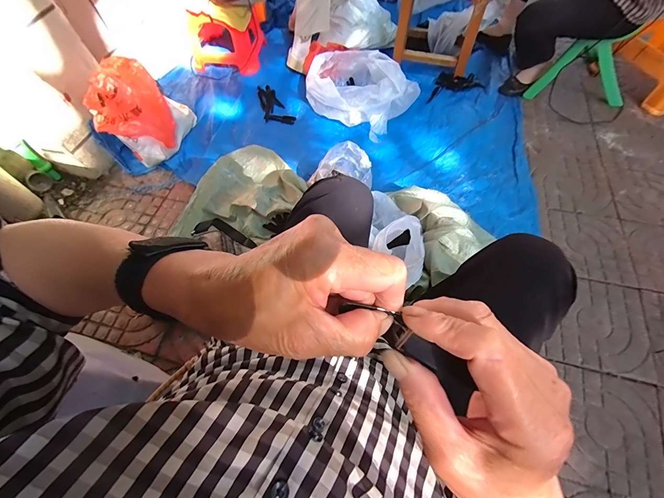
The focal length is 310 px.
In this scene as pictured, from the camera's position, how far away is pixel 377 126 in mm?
1173

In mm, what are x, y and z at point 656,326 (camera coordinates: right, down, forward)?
(824, 197, 781)

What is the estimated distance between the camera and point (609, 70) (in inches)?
46.25

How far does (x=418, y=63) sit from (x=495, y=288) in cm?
127.3

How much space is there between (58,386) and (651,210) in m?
1.404

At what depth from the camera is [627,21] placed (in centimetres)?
97.7

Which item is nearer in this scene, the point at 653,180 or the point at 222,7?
the point at 653,180

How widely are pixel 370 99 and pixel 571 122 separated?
79.0cm

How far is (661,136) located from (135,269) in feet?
5.547

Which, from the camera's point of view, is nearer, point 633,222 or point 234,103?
point 633,222

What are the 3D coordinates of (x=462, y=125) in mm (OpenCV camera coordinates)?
(514, -483, 1207)

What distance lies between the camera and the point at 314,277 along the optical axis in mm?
142

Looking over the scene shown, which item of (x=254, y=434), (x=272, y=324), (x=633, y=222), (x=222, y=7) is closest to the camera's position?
(x=272, y=324)

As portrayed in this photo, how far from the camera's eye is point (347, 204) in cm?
49.3

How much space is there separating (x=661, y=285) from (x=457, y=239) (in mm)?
575

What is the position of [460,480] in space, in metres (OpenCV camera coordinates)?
(0.062, 0.111, 0.147)

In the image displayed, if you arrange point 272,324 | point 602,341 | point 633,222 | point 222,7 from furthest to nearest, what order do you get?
point 222,7, point 633,222, point 602,341, point 272,324

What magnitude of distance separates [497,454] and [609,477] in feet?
2.757

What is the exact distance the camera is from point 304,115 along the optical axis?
4.099ft

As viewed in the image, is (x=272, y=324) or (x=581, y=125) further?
(x=581, y=125)

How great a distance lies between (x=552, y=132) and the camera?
1.181m

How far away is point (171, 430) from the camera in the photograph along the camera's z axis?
19.9 cm

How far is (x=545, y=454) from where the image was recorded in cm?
12.7
